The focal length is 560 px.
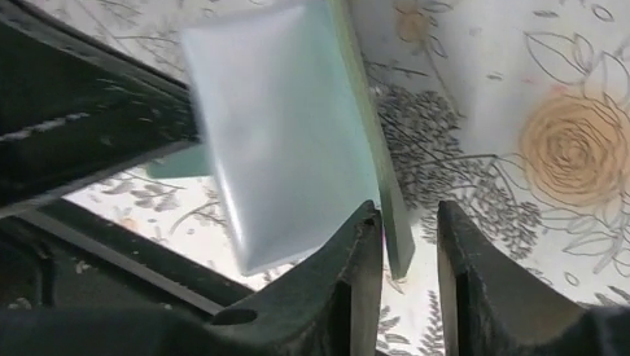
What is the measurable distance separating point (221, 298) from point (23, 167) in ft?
0.435

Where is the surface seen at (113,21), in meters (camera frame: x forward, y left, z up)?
(0.318, 0.106, 0.085)

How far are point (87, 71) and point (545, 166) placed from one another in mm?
159

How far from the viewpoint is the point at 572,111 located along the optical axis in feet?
0.591

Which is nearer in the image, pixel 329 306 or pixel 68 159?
pixel 329 306

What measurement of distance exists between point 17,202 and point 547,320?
175mm

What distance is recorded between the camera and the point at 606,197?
179mm

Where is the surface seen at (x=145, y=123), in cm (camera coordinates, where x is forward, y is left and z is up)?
(21.2, 5.9, 2.0)

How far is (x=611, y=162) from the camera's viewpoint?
0.175m

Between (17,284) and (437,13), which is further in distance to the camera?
(17,284)

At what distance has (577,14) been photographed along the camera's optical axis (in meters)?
0.173

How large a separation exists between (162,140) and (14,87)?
0.048 metres

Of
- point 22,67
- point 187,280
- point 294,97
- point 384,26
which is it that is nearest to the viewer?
point 294,97

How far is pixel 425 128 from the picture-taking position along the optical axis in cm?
21.6

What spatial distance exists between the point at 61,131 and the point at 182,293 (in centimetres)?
14.4

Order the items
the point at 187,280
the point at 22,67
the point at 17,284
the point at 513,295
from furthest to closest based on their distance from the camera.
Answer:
the point at 17,284
the point at 187,280
the point at 22,67
the point at 513,295

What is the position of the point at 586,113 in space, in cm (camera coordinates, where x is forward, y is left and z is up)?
(17.7, -9.2, 2.2)

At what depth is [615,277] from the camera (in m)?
0.181

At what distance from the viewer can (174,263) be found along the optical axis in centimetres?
32.6

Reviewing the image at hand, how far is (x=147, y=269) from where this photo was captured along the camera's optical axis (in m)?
0.342

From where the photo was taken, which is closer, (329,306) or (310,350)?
(310,350)

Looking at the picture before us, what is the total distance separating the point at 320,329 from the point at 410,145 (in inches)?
6.24

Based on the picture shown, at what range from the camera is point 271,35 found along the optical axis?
0.161 m
